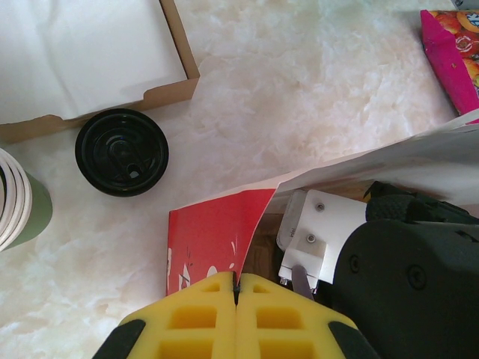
(1) What two moves in the plane normal to the approach direction would put the TCP in line with the brown cardboard box at 180,91? No need to be exact.
Solution: left: 6 cm and up: 2 cm
(2) How much more forward travel do the fingers need to be level with the brown cardboard box at 180,91? No need to be exact.
Solution: 27 cm
